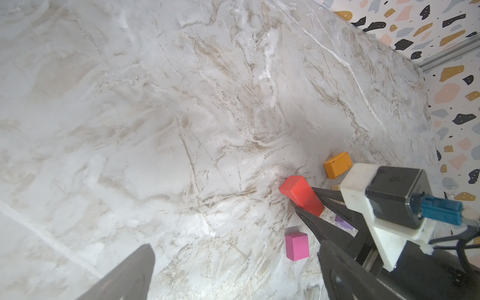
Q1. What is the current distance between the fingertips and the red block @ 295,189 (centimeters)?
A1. 16.3 centimeters.

